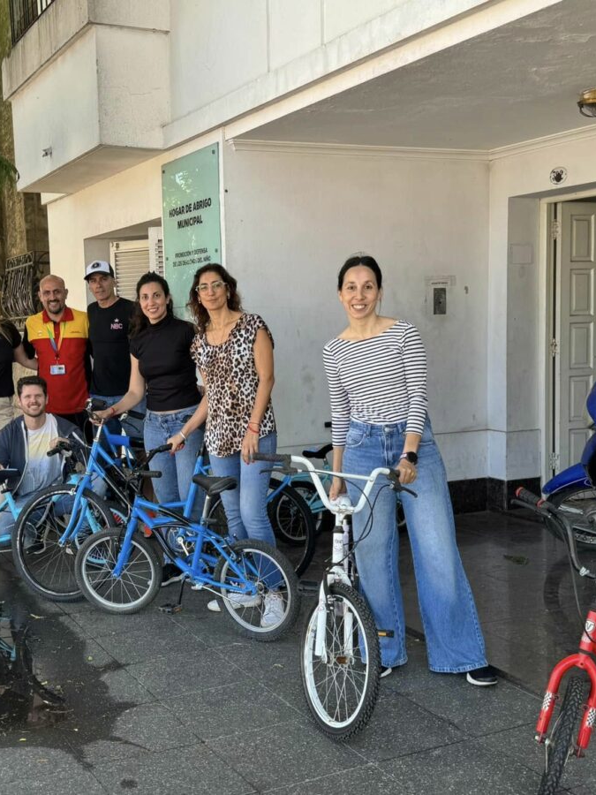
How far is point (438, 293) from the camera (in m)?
7.680
